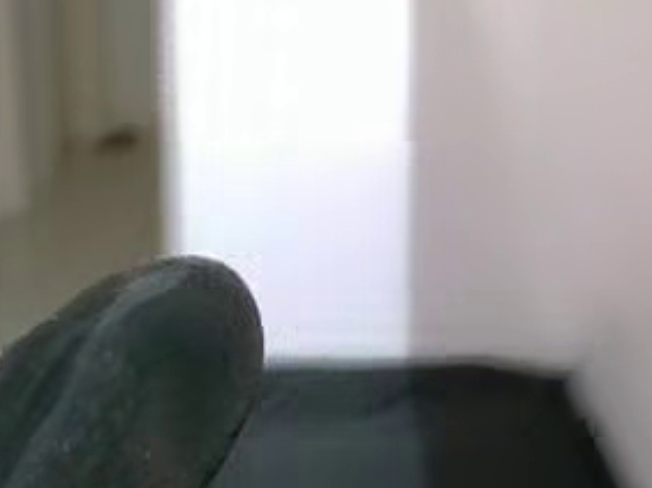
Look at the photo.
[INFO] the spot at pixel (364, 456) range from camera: 52 cm.
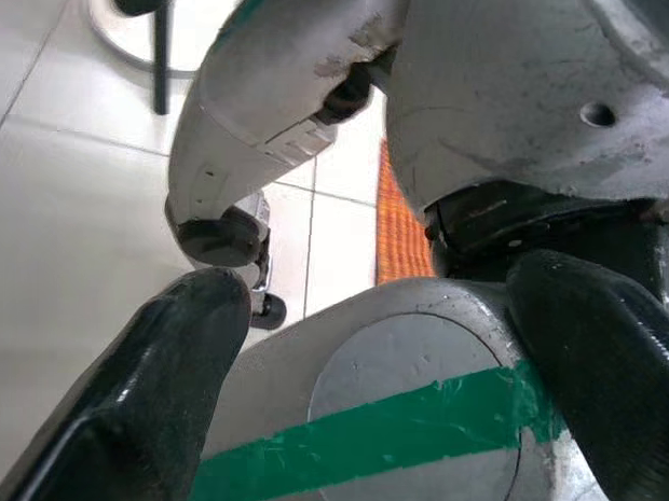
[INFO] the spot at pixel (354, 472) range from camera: 10 cm.
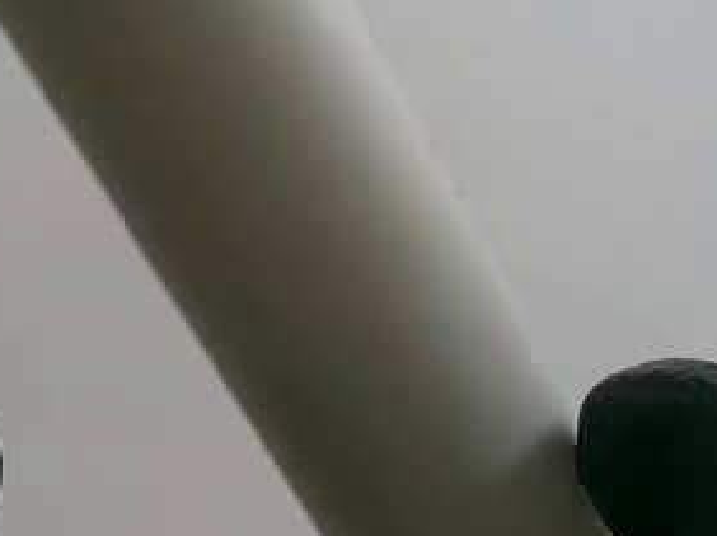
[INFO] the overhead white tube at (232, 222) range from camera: 8 cm.
